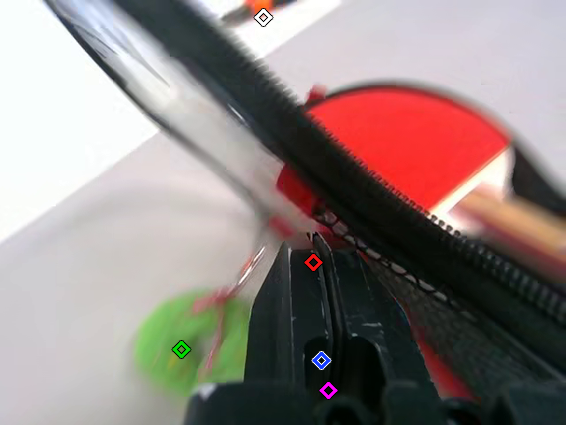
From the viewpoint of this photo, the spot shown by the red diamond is 7.6cm away.
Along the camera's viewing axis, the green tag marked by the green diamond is 20.3cm out.
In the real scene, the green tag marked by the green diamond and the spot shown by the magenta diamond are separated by 16.1cm, point to point.
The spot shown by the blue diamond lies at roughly 6.1cm from the camera.
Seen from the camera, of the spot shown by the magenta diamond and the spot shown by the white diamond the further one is the spot shown by the white diamond.
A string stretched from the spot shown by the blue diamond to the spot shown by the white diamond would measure 47.5cm.
